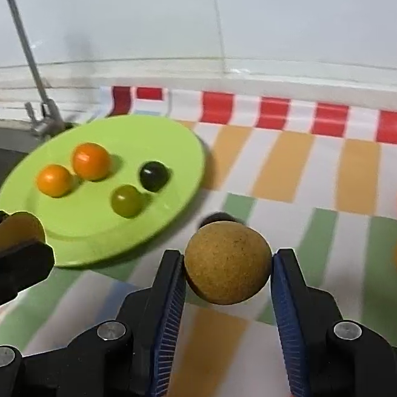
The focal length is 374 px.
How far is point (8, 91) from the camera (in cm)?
59.4
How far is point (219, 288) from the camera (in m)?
0.108
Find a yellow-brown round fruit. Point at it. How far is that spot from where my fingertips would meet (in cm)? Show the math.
Where the fingertips would meet: at (231, 263), depth ≈ 12.9 cm
Yellow-brown round fruit: at (228, 270), depth ≈ 10.8 cm
Forward = object depth - fingertip depth = 10.8 - 12.9 = -2.1 cm
Right of the fingertips ≈ -0.1 cm
Down from the fingertips ≈ -0.4 cm
Distance = sqrt(forward^2 + right^2 + down^2) = sqrt((-2.1)^2 + (-0.1)^2 + (-0.4)^2) = 2.1 cm
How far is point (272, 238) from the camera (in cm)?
28.9
